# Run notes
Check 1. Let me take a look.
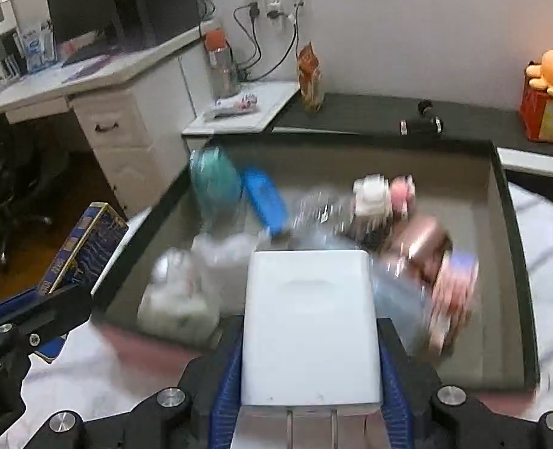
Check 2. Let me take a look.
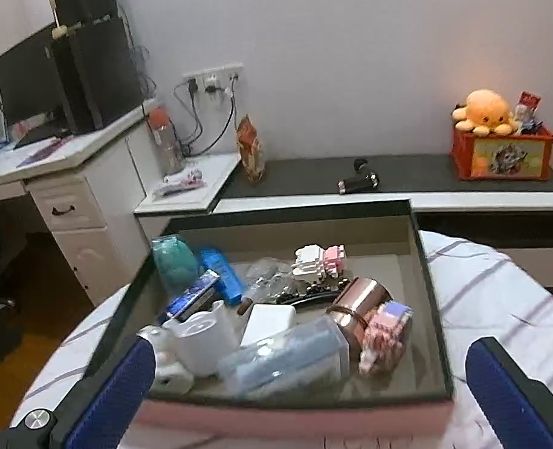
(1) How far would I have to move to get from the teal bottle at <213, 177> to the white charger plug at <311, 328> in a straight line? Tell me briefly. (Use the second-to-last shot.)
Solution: I'd say 23.6cm.
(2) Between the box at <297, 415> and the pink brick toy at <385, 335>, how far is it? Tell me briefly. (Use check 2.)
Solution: I get 8.5cm.
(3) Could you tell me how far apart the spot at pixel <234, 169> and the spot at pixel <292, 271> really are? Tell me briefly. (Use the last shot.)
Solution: My estimate is 100.2cm.
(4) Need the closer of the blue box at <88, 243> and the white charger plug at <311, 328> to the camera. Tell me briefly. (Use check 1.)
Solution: Should be the white charger plug.
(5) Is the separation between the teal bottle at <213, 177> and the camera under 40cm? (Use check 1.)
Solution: yes
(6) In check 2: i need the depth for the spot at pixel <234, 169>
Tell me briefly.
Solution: Its depth is about 134.0cm.
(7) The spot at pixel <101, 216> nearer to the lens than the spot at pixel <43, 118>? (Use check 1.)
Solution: yes
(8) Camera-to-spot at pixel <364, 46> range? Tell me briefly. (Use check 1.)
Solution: It's 113.1cm away.
